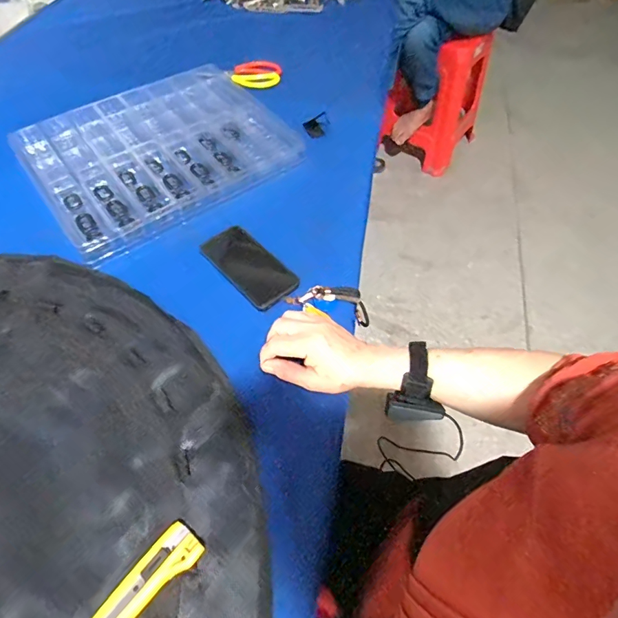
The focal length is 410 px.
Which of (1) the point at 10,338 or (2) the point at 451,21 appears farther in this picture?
(2) the point at 451,21

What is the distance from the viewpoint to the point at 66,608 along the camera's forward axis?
39.7 cm

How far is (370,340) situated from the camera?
141.7cm

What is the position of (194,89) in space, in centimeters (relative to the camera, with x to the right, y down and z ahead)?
(-24.5, -46.9, 88.5)

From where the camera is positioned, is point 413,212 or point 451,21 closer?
point 451,21

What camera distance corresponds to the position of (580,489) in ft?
0.823

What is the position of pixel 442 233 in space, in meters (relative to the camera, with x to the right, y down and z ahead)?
(0.582, -0.328, 1.798)

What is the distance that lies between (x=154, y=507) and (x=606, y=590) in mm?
400

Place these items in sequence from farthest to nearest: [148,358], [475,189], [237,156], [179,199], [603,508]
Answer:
[475,189] > [237,156] > [179,199] > [148,358] > [603,508]

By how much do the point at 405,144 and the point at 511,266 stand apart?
2.394ft

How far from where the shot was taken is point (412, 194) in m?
1.983

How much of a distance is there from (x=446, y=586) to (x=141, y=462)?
34.0 cm

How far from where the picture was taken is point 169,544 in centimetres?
40.8

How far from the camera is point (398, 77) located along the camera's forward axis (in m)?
1.660

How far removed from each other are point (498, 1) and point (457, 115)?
0.403 metres

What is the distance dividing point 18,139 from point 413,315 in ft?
3.901

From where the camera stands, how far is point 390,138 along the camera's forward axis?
190.1cm

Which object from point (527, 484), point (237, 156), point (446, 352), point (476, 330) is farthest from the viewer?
point (476, 330)

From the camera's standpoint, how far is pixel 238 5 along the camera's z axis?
4.128 ft

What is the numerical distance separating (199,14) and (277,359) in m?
1.321

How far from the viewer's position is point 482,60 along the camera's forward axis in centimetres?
165.5

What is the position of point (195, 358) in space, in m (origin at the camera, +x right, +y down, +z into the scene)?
(-0.151, 0.066, 0.548)

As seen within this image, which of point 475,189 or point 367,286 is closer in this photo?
point 367,286
